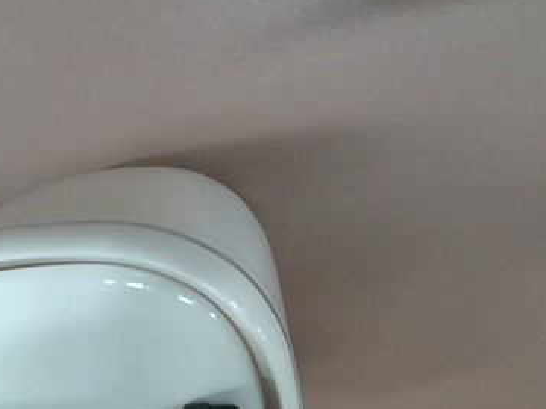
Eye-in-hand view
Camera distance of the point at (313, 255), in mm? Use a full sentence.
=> The estimated depth of the point at (313, 255) from the camera is 272 millimetres.
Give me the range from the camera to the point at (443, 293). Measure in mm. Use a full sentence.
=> The z-distance from the camera to the point at (443, 293) is 279 millimetres.
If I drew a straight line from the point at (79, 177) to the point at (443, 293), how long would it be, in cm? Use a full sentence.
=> From the point at (79, 177) to the point at (443, 293) it is 17.4 centimetres.
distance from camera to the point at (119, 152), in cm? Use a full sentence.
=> The camera is separated from the point at (119, 152) by 25.7 centimetres.
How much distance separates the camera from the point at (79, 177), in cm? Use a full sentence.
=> Measured from the camera, the point at (79, 177) is 24.0 centimetres away.
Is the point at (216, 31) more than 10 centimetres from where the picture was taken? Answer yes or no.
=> yes
